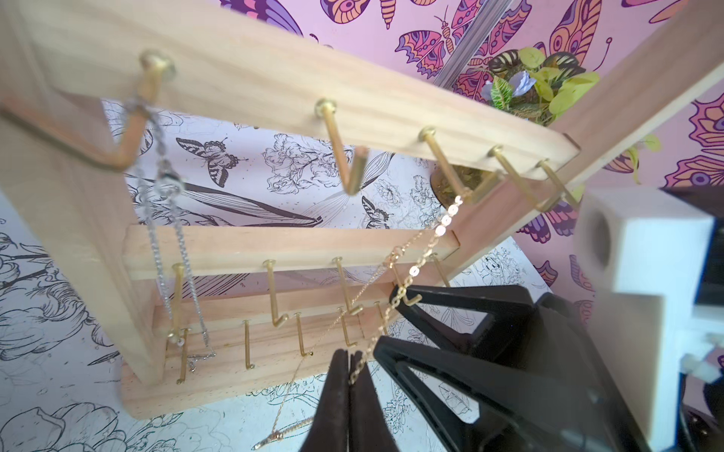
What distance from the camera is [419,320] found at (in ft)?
0.556

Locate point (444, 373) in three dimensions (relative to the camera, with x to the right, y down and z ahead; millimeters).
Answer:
(47, 71, 126)

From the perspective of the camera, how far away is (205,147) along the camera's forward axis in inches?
14.65

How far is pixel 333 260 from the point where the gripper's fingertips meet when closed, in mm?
71

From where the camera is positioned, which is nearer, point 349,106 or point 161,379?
point 349,106

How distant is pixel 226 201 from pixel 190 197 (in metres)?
0.041

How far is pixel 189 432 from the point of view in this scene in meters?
0.211

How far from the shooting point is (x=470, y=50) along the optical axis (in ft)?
2.108

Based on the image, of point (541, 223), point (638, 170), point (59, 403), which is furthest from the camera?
point (541, 223)

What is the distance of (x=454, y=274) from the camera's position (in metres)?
0.210

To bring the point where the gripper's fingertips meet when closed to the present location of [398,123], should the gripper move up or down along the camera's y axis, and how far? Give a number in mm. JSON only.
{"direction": "up", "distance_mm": 82}

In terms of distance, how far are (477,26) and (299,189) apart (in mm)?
588

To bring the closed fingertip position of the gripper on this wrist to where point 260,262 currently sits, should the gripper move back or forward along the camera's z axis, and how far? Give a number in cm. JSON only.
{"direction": "forward", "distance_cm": 4.7}

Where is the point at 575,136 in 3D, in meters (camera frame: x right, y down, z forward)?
(0.121, -0.043, 0.136)

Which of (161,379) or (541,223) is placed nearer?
(161,379)

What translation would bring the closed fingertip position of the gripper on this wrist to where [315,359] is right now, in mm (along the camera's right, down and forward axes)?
(-37, 87, 176)

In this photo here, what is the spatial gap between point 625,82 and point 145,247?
0.762 feet

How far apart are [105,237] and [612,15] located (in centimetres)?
73.7

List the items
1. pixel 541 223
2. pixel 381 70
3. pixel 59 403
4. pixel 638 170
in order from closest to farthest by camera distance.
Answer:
pixel 381 70
pixel 59 403
pixel 638 170
pixel 541 223

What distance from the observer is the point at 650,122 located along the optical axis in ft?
0.382

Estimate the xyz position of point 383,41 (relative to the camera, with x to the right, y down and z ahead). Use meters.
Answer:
(0.073, -0.367, 0.552)

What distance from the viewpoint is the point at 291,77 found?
0.068 metres

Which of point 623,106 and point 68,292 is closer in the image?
point 623,106

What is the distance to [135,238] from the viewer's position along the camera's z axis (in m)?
0.112

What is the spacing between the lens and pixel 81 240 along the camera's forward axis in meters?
0.086

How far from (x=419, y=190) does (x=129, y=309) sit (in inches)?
19.43

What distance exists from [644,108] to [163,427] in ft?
1.195
